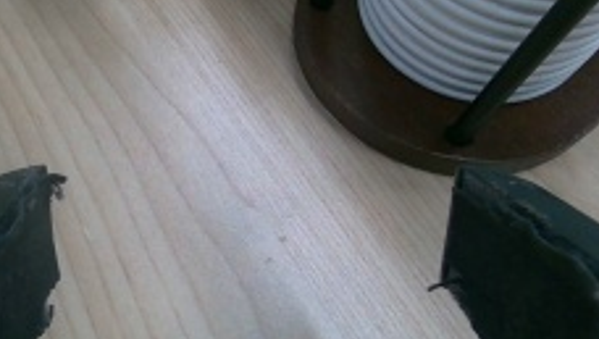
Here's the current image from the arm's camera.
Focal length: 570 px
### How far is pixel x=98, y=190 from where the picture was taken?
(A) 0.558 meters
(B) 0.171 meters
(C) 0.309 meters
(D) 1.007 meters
B

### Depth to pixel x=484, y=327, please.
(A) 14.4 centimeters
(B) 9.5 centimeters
B

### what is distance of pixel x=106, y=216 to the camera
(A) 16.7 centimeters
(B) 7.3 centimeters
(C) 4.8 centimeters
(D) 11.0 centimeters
A

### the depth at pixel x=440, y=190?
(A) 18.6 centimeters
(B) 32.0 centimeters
A

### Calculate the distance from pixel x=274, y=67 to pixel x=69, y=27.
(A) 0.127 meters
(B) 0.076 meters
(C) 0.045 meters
B

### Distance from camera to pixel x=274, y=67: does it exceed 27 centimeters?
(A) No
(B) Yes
A

